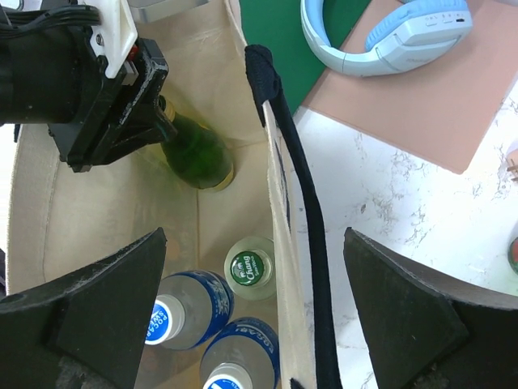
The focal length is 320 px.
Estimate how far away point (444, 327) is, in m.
0.070
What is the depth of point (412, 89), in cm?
43.1
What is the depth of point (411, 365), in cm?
8.5
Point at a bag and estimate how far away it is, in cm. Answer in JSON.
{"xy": [70, 219], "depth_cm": 22.2}
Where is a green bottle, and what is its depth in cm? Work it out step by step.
Position in the image: (198, 156)
Edges: (174, 170), (203, 127)
Span in the image = sqrt((203 - 174)^2 + (170 - 127)^2) = 52 px
Physical span: about 5.6 cm
Depth = focal length * physical span / span in the image = 320 * 5.6 / 52 = 34.5 cm
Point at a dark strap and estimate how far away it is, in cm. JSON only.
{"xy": [263, 77], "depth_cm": 17.8}
